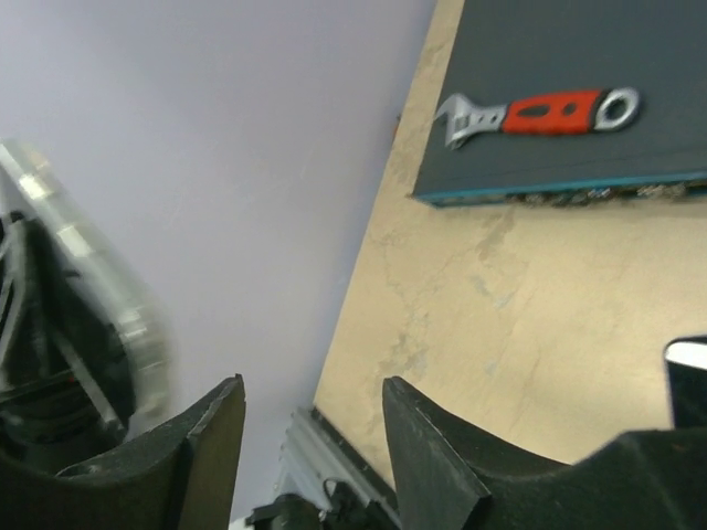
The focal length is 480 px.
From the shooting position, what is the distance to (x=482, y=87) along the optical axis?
55.0 cm

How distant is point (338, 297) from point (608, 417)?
49.2 cm

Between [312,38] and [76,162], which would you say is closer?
[76,162]

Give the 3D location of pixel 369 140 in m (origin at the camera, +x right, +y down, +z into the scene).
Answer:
(0.025, -0.205, 0.798)

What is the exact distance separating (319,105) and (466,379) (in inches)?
18.59

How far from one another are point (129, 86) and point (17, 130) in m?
0.151

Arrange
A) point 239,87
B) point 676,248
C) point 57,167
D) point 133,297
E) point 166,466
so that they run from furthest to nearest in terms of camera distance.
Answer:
point 239,87
point 57,167
point 676,248
point 133,297
point 166,466

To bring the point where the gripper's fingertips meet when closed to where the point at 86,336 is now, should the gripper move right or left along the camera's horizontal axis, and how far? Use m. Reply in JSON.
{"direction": "left", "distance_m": 0.094}

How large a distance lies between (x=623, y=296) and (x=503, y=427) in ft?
0.532

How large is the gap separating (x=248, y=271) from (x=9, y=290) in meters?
0.528

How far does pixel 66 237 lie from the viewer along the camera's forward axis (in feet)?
0.513

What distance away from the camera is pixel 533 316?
1.532 feet

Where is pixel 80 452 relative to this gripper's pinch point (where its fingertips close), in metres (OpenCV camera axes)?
(-0.160, 0.089, 0.139)

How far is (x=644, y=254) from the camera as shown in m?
0.391

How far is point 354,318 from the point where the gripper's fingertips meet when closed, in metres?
0.607

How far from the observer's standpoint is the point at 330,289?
80.7cm

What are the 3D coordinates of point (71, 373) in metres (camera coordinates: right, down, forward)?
(-0.141, 0.054, 0.229)

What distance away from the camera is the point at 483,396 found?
49.2cm

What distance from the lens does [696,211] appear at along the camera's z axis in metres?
0.368

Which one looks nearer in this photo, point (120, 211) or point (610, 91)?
point (610, 91)

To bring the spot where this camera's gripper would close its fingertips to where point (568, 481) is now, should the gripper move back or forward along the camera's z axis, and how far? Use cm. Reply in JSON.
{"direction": "back", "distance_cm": 10.3}

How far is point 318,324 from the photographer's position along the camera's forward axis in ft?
2.647

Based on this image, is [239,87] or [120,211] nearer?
[120,211]

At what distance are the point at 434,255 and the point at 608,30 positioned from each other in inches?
11.62

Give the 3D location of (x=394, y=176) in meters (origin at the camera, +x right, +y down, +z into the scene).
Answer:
(0.063, -0.138, 0.757)

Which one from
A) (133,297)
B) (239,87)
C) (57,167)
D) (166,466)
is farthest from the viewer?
(239,87)

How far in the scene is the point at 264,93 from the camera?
0.711 m
